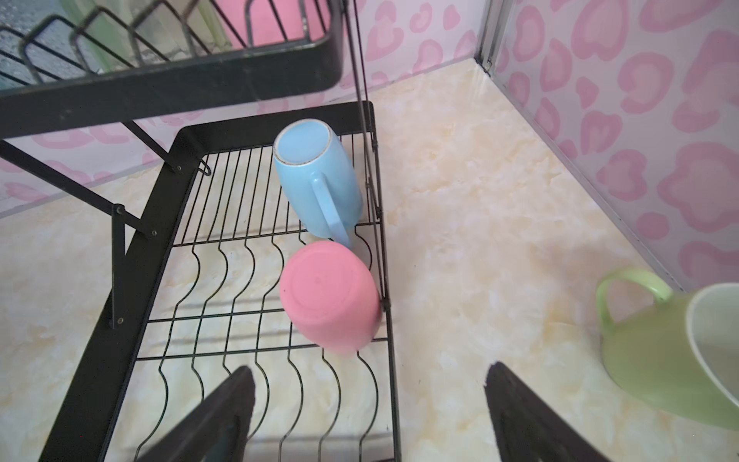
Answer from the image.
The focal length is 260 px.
Going to the pale green mug @ <671, 352> after the light blue mug @ <314, 169>, would the gripper head left or right? right
If the shared dish rack @ <193, 318> is the target, which direction of camera turn would worsen the aim, right or left? right
If this photo were flipped top to bottom, would the pale green mug @ <671, 352> appear to the right or left of the light blue mug @ <314, 169>? right
